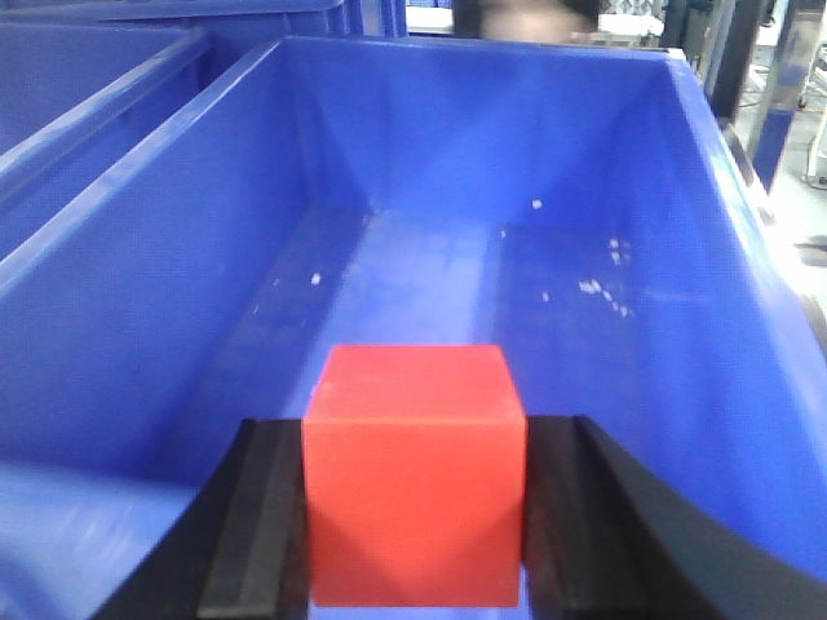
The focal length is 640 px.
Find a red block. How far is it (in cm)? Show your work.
Pixel: (414, 472)
Opposite edges: (304, 476), (525, 476)
Size in pixels = 525 - 304 = 221 px
Actual size ≈ 3.4 cm
Depth = focal length * actual size / size in pixels = 640 * 3.4 / 221 = 9.8 cm
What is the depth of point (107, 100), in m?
0.460
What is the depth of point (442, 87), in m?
0.566
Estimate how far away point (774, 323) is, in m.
0.261
